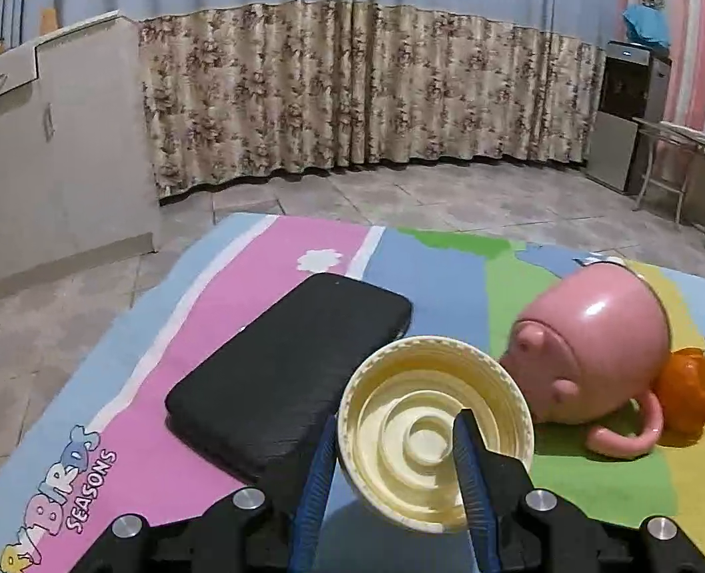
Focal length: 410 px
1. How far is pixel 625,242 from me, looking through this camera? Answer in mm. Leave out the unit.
1562
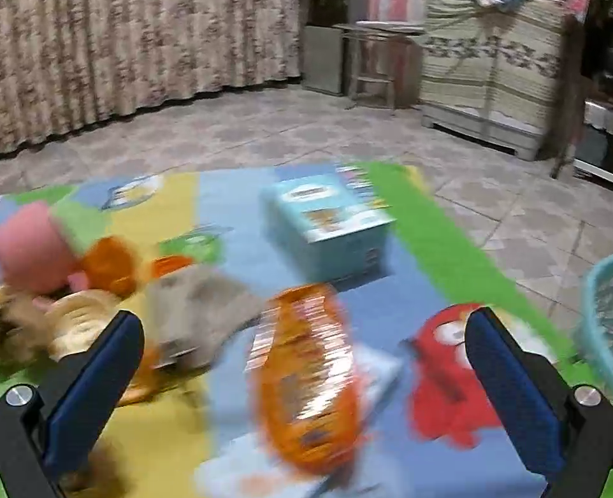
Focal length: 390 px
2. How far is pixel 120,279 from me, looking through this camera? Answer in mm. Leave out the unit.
285
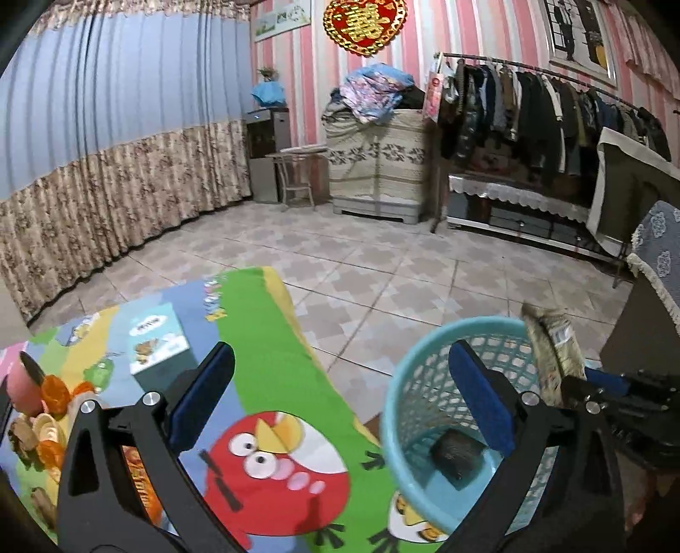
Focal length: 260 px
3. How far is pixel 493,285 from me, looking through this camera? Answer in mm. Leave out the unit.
1186
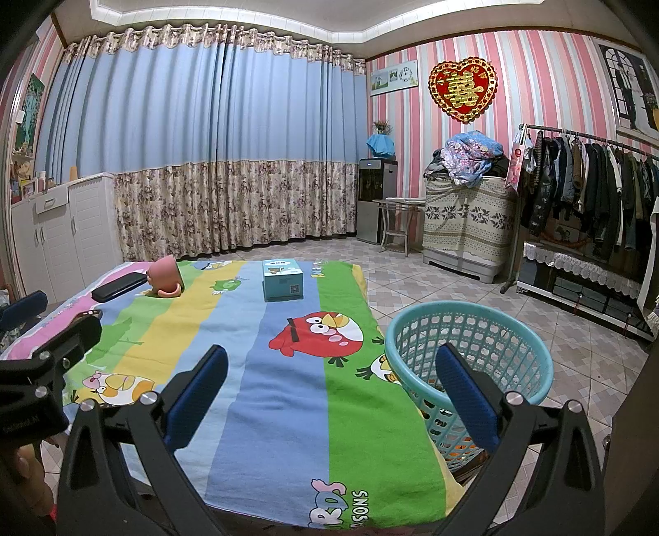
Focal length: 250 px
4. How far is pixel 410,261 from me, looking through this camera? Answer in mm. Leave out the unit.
2338
